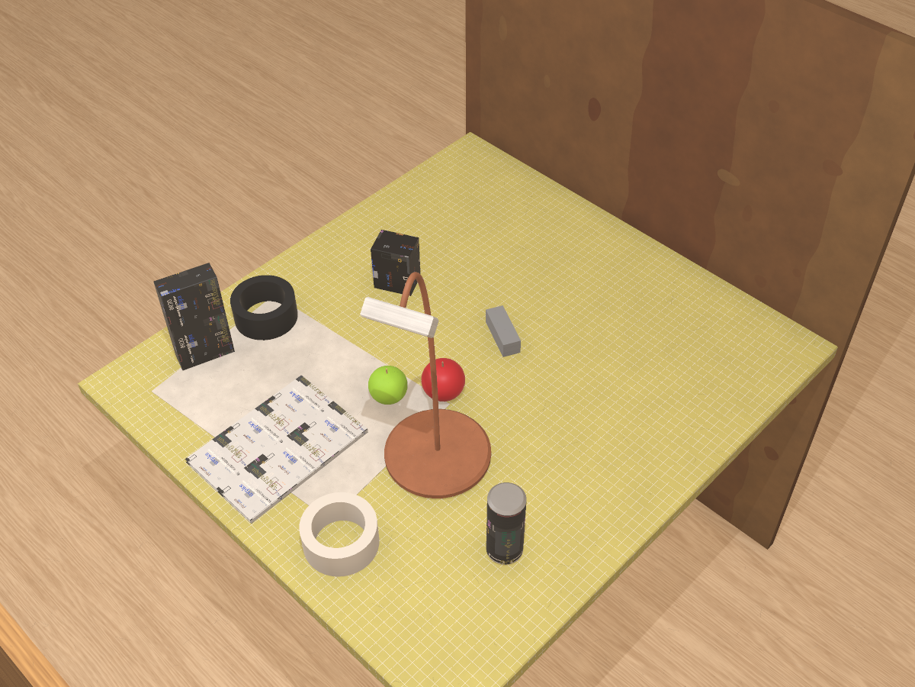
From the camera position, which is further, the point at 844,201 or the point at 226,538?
the point at 226,538

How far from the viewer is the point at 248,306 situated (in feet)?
6.195

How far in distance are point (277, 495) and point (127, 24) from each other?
2555 millimetres

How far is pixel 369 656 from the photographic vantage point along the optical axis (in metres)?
1.458

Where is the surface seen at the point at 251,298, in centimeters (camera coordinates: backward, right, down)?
(-188.3, -35.6, -7.7)

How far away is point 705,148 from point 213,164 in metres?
1.771

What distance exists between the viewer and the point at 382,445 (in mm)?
1692

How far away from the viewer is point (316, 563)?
5.013 feet

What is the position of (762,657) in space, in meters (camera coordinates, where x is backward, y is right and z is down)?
(-2.120, 0.593, 0.610)

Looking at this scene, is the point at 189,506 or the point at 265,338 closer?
the point at 265,338

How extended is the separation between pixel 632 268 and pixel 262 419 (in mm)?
710

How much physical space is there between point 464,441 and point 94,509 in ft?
3.529

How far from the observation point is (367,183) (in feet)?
10.143

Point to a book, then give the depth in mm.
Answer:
[276,448], 1678 mm

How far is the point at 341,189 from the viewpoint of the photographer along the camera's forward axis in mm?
3074

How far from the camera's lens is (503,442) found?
5.561ft

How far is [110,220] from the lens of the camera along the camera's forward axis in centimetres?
299.4
